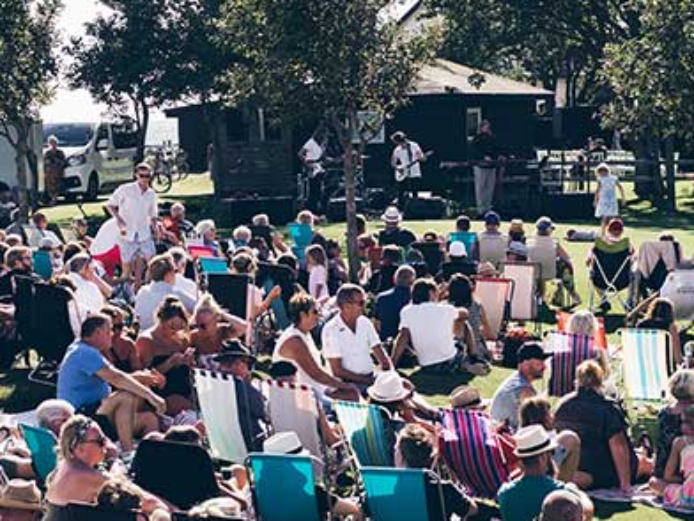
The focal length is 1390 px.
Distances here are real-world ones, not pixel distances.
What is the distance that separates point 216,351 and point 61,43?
19.2 m

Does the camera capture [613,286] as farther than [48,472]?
Yes

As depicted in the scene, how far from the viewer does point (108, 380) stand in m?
9.51

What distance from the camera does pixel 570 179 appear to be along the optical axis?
30.9 metres

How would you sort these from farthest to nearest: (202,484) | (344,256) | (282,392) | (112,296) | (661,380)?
(344,256)
(112,296)
(661,380)
(282,392)
(202,484)

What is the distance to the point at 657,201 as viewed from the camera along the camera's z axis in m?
31.5

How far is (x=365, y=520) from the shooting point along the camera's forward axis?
821cm

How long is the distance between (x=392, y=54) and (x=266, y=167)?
897 centimetres

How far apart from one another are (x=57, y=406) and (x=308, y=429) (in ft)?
5.90

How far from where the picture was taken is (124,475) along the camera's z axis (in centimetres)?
806

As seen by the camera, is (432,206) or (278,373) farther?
(432,206)

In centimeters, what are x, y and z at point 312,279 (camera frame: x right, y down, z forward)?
(-38, 21, 1535)

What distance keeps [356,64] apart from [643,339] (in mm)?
8462

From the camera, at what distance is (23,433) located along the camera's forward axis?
8.89 m

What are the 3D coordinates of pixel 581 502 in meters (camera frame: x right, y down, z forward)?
(1.07, 1.11, 6.47)

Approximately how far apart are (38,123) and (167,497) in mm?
20910

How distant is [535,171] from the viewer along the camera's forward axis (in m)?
28.8

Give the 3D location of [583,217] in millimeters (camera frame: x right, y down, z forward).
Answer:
(4533, -838, 27021)

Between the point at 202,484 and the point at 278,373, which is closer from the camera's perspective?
the point at 202,484

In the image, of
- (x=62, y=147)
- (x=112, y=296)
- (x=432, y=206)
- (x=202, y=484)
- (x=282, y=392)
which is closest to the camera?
(x=202, y=484)

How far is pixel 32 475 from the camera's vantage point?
27.2ft

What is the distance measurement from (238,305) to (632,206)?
19106 mm

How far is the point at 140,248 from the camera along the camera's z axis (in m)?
15.4
